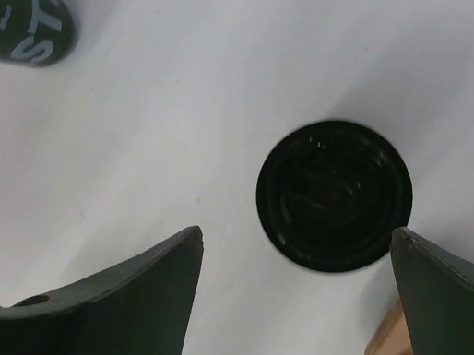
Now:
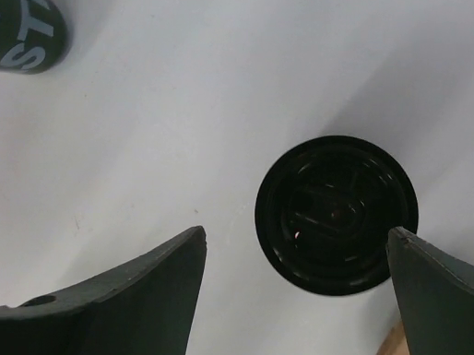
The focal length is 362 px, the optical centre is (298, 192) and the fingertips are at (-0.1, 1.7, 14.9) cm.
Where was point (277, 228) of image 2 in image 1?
[277, 211]
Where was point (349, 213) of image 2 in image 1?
[346, 195]
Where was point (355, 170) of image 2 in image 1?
[351, 154]
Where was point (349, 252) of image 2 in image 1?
[348, 232]
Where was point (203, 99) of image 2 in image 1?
[204, 92]
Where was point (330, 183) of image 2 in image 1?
[327, 167]
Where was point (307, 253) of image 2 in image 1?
[308, 234]
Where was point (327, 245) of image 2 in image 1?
[326, 226]
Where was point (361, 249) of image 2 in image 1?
[360, 230]
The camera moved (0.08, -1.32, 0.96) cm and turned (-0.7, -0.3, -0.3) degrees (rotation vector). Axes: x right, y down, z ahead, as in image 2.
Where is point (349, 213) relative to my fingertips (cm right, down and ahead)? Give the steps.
Same point in image 1: (346, 195)
Lens distortion: small
Corrected for the turn = (346, 195) rotated by (0.7, 0.3, 0.3) degrees = (348, 191)
Parallax in y = 191 - 213 = -22 px
Pixels from centre = 191 - 192 = -1 px
Depth = (focal length × move down - pixels from centre × move ahead) / parallax = (362 × (-1.32) - (-1) × 0.96) / (-22) = (-477.84 - (-0.96)) / (-22) = -476.88 / (-22) = 21.7 cm
Right of the camera = (x - centre x) × depth / focal length = (349 - 298) × 21.7 / 362 = 3.1 cm
Down from the camera = (y - centre y) × depth / focal length = (213 - 192) × 21.7 / 362 = 1.3 cm
From the fingertips = (right, down, depth) - fingertips = (3.1, 1.3, 21.7) - (-0.1, 1.7, 14.9) = (3.2, -0.4, 6.8) cm
Between the fingers? no
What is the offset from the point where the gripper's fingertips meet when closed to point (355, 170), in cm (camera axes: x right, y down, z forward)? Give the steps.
Same point in image 1: (351, 154)
Lens distortion: small
Corrected for the turn = (351, 154) rotated by (0.7, 0.3, 0.3) degrees = (353, 150)
Parallax in y = 150 - 170 = -20 px
Pixels from centre = 150 - 192 = -42 px
Depth = (focal length × move down - pixels from centre × move ahead) / parallax = (362 × (-1.32) - (-42) × 0.96) / (-20) = (-477.84 - (-40.32)) / (-20) = -437.52 / (-20) = 21.9 cm
Right of the camera = (x - centre x) × depth / focal length = (355 - 298) × 21.9 / 362 = 3.4 cm
Down from the camera = (y - centre y) × depth / focal length = (170 - 192) × 21.9 / 362 = -1.3 cm
From the fingertips = (right, down, depth) - fingertips = (3.4, -1.3, 21.9) - (-0.1, 1.7, 14.9) = (3.5, -3.0, 7.0) cm
Between the fingers? no
